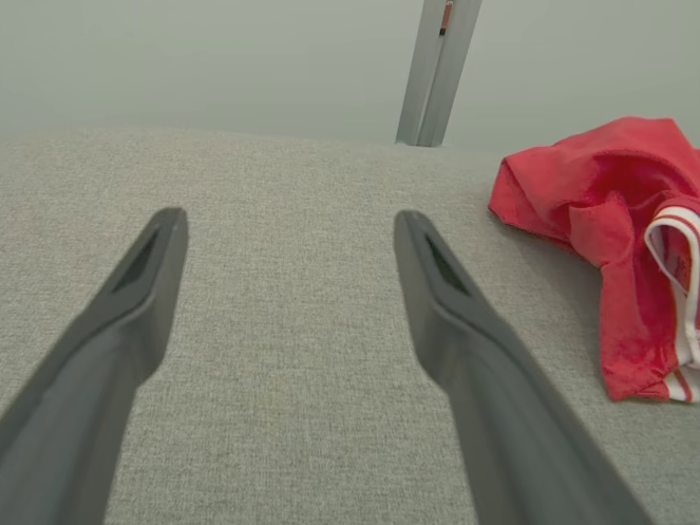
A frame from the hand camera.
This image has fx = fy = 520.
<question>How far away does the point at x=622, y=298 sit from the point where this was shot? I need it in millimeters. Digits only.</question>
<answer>272</answer>
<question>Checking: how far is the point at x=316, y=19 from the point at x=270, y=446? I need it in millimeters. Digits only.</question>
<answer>619</answer>
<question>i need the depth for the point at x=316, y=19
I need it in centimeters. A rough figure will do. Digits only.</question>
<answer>68</answer>
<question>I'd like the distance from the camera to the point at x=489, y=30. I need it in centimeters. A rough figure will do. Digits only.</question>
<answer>73</answer>
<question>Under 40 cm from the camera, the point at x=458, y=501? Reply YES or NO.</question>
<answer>YES</answer>
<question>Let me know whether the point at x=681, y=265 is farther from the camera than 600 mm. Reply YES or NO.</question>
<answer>NO</answer>
